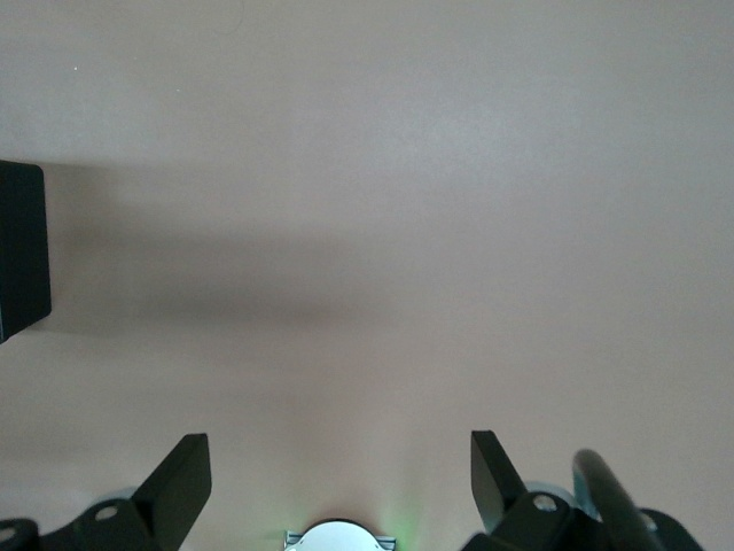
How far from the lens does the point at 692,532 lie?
28.80 inches

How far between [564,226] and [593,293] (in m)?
0.110

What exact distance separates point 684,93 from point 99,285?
0.869 metres

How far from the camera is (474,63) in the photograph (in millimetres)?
583

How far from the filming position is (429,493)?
0.728 meters

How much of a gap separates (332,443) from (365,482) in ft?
0.292

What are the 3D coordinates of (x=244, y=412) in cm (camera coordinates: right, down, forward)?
(-19.9, 21.5, 70.4)

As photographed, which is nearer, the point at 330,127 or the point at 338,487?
the point at 330,127

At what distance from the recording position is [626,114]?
1.944ft

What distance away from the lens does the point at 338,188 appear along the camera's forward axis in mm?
624

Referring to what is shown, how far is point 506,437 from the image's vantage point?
70.2cm

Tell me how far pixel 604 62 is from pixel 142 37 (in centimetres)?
61.4

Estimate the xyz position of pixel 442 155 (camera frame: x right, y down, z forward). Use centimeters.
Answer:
(9.9, -16.7, 61.0)

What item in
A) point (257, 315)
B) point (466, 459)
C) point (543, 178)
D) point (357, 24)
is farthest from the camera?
point (466, 459)

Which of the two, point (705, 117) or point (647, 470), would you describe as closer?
point (705, 117)

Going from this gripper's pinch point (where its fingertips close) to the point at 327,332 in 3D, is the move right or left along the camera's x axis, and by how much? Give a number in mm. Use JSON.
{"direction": "left", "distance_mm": 53}

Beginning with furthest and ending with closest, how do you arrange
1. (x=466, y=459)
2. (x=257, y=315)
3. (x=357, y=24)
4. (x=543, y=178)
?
1. (x=466, y=459)
2. (x=257, y=315)
3. (x=543, y=178)
4. (x=357, y=24)

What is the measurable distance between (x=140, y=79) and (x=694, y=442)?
986 millimetres

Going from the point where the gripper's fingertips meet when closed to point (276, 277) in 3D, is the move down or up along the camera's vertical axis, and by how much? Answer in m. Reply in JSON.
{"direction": "up", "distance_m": 0.060}

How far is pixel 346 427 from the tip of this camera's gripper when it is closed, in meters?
0.571

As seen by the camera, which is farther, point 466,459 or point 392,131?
point 466,459

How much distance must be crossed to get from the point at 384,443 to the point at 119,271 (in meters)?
0.486

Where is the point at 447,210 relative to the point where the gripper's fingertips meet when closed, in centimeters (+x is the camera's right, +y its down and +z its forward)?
(12.1, -15.4, 46.3)

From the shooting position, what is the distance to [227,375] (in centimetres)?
69.1

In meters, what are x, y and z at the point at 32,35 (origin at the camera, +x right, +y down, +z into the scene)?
(-0.451, -0.324, 0.589)

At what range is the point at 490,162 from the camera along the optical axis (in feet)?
2.003

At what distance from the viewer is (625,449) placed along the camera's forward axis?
701mm
